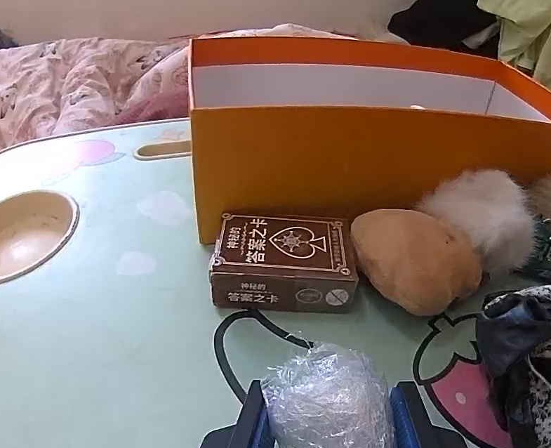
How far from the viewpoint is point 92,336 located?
0.155 m

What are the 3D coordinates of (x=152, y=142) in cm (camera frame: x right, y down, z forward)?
(-8.3, -5.6, 28.2)

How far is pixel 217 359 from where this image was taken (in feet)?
0.489

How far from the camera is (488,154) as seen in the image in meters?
0.194

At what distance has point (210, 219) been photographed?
0.627 feet

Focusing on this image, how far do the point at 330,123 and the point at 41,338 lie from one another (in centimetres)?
14.5

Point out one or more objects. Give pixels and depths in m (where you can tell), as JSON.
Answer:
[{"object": "tan plush", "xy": [417, 260], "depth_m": 0.158}, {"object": "crumpled clear plastic ball", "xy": [333, 433]}, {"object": "mint-green table", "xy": [52, 377], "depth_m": 0.138}, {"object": "white fluffy scrunchie", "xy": [480, 214], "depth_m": 0.175}, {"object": "brown card box", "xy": [283, 263], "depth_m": 0.162}, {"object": "black lace cloth", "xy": [536, 363]}]

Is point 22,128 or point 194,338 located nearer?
point 194,338

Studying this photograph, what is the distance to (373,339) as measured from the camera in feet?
0.519

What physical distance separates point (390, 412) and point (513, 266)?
106mm

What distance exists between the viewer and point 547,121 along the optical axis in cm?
25.5

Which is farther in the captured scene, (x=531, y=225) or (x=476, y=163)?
(x=476, y=163)

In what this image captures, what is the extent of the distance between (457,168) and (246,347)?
0.428ft

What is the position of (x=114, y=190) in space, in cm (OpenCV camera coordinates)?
(-9.2, -2.1, 23.7)

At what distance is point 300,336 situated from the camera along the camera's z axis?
0.159m

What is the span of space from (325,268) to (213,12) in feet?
4.453

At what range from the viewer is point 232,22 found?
1320 millimetres

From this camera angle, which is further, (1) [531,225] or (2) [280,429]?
(1) [531,225]
